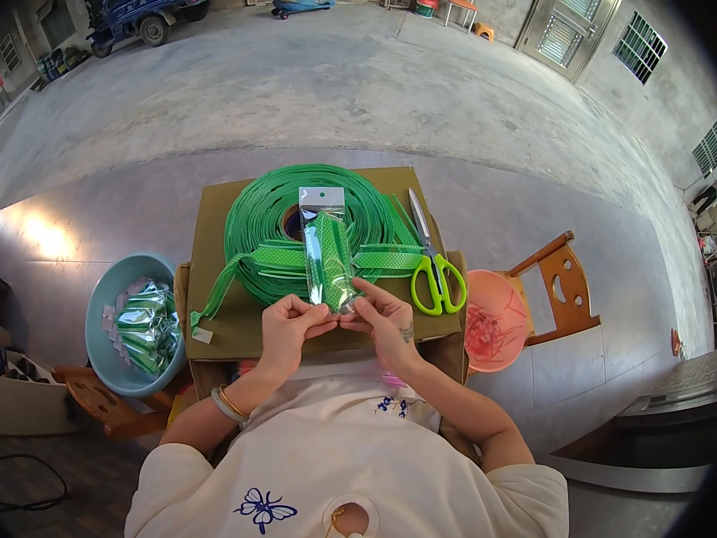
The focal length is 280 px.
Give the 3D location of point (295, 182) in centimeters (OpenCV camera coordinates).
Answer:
(-10.8, -14.9, 45.0)

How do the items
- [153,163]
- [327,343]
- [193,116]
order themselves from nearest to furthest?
[327,343] < [153,163] < [193,116]

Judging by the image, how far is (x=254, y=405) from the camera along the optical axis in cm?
29.5

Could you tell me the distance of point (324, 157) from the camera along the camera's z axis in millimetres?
1172

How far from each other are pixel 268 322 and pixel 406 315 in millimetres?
176

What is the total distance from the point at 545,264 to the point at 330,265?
58.5cm

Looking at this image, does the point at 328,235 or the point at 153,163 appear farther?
the point at 153,163

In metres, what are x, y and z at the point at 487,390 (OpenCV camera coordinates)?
(0.473, 0.435, 0.847)

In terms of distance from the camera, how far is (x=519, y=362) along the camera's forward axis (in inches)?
35.29

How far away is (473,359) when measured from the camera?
0.620 meters

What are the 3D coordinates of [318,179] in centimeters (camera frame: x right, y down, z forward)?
(-6.7, -15.5, 45.6)

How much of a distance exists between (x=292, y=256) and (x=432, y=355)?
30.7 cm

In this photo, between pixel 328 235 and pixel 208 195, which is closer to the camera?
pixel 328 235

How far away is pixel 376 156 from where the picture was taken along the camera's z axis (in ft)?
3.945

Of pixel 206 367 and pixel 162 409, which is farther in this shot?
pixel 162 409

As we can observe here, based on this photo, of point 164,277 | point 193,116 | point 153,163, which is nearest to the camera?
point 164,277

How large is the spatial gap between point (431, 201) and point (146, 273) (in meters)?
1.071

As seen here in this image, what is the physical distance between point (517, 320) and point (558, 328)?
13.0 centimetres

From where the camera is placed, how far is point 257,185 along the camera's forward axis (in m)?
0.438

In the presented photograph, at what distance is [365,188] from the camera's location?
45.4 centimetres

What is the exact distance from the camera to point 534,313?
1001mm

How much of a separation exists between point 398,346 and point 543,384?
0.977 meters

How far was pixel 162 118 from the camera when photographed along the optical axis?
1.213m
